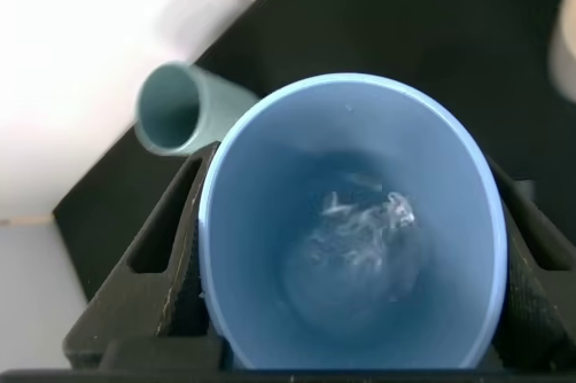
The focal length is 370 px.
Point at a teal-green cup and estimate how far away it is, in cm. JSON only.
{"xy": [192, 103], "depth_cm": 34.4}
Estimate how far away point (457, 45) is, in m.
0.29
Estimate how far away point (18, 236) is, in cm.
46.9
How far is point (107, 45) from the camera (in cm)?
34.7
